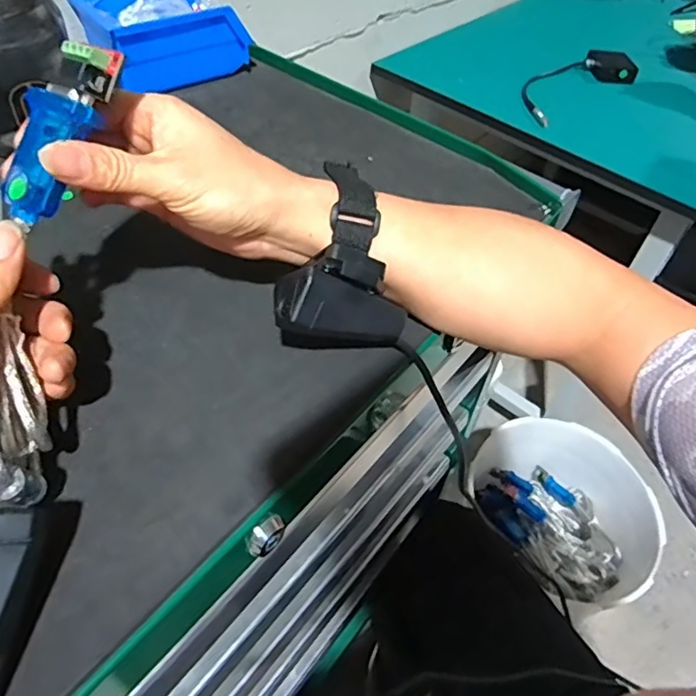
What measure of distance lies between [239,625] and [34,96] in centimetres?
33.4

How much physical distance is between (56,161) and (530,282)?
9.92 inches

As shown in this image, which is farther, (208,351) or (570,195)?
(570,195)

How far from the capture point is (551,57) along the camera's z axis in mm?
999

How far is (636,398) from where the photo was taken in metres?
0.318

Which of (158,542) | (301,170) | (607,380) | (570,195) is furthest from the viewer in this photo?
(570,195)

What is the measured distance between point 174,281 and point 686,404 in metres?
0.311

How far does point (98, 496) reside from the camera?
0.914 ft

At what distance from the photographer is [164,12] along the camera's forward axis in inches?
20.01

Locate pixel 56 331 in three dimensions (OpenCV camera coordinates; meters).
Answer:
(-0.137, -0.010, 0.267)

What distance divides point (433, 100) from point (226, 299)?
2.187 ft

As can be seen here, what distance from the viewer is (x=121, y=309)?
353 mm

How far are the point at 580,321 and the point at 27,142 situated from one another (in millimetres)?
308

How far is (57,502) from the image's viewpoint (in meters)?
0.274

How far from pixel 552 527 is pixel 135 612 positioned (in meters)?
0.941

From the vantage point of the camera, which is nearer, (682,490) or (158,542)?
(158,542)

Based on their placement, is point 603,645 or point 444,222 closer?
point 444,222

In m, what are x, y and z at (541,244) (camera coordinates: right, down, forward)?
(0.116, -0.064, 0.327)

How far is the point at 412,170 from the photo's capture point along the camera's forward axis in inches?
18.51

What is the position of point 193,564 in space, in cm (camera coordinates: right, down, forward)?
(-6.8, 9.3, 26.0)

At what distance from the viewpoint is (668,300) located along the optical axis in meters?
0.333

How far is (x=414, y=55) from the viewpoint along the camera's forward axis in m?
0.912

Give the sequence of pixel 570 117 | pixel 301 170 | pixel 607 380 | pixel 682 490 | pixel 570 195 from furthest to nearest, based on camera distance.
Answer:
pixel 570 117 → pixel 570 195 → pixel 301 170 → pixel 607 380 → pixel 682 490
